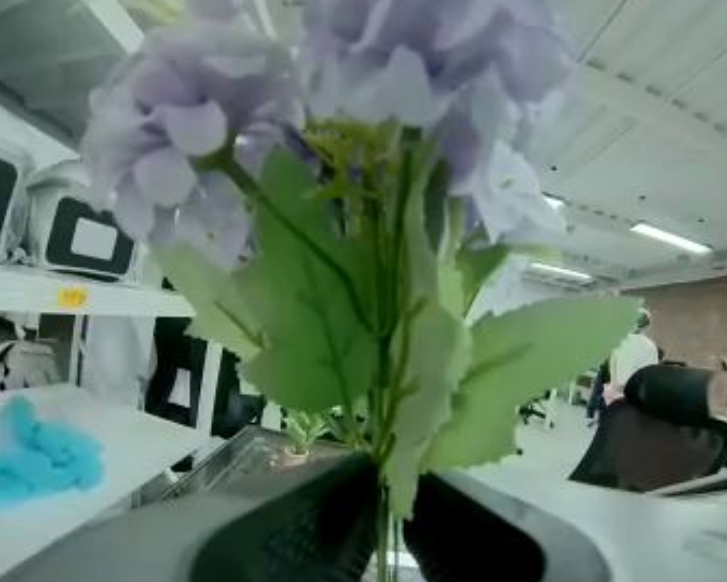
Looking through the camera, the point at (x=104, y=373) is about 102 centimetres away.
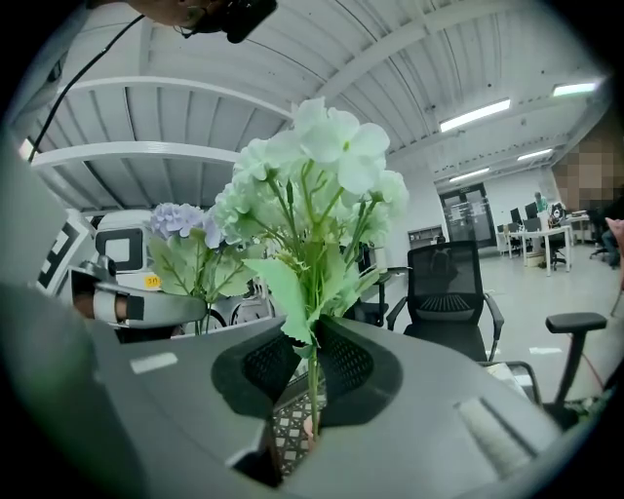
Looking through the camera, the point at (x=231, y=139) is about 88 centimetres away.
